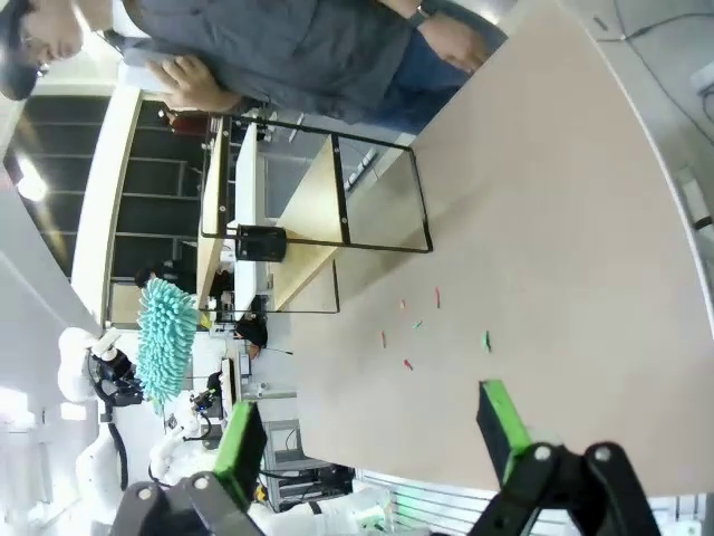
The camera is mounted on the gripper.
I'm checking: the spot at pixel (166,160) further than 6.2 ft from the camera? Yep
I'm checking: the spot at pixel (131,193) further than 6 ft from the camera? Yep
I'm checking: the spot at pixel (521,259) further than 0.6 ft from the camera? Yep
